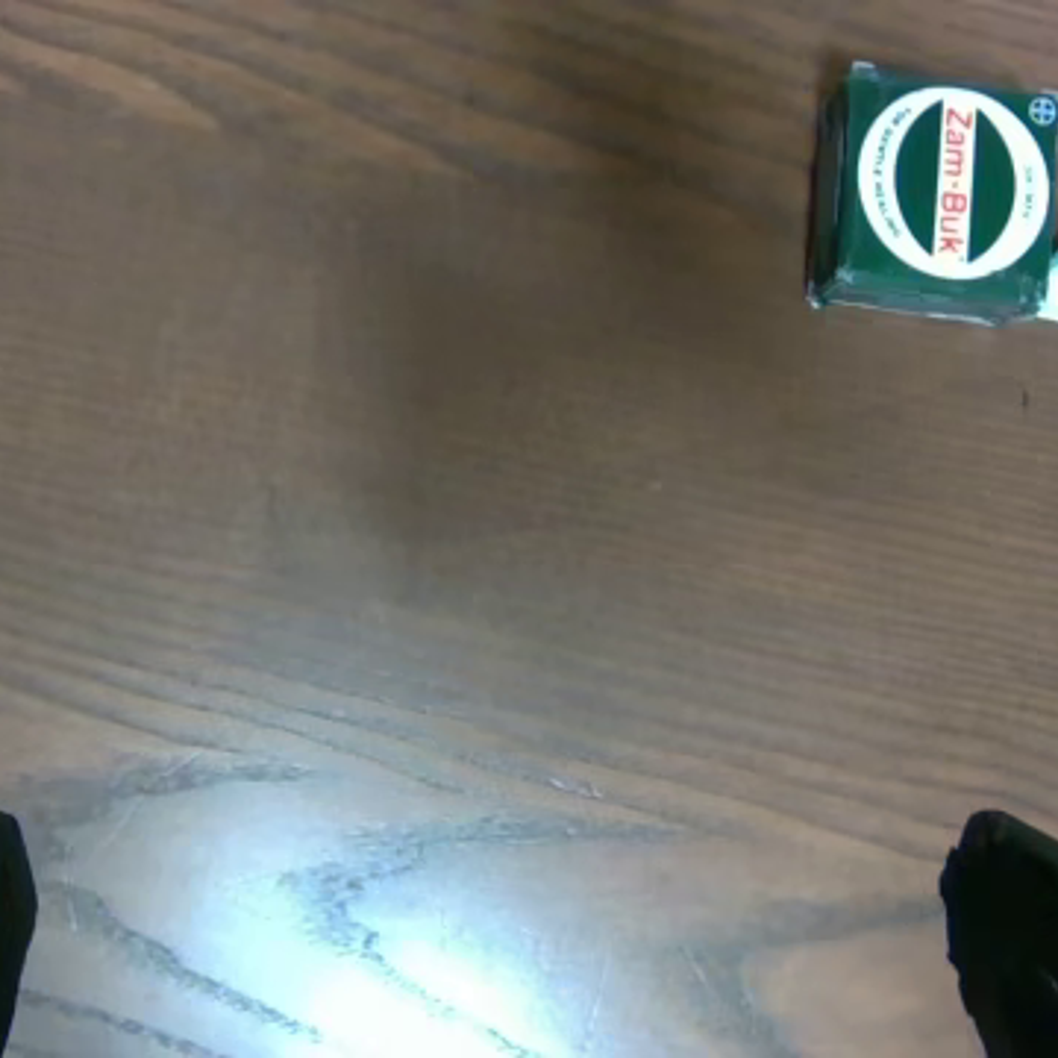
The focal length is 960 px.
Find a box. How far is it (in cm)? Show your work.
Position in the image: (933, 189)
Edges: (922, 312), (946, 84)
Apparent size = sqrt((946 - 922)^2 + (312 - 84)^2) = 229 px
Real size: about 6.3 cm
Depth = focal length * real size / apparent size = 960 * 6.3 / 229 = 26.4 cm
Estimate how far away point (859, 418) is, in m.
0.287
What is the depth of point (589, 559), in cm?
28.2
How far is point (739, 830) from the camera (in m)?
0.279
